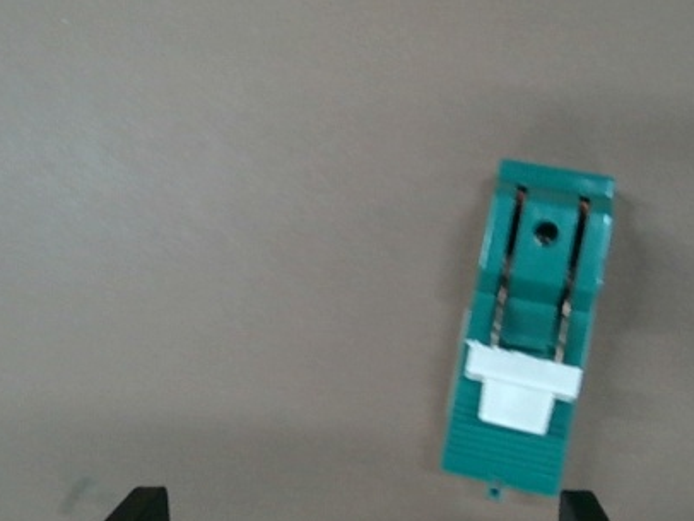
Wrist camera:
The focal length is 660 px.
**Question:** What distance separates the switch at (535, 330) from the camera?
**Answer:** 22.4 cm.

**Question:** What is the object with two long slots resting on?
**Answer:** It is lying on a plain, flat surface.

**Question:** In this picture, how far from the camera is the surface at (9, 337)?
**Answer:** 31.6 cm.

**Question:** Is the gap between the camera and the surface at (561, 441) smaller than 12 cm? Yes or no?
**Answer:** No.

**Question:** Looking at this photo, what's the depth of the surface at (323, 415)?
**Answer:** 27.7 cm.

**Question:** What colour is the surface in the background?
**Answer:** Greyish brown

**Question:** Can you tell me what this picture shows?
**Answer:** A teal-green device resembling a knife switch, with a white handle and two long slots, lies on a plain greyish-brown surface, with two dark gripper tips at the bottom edge.

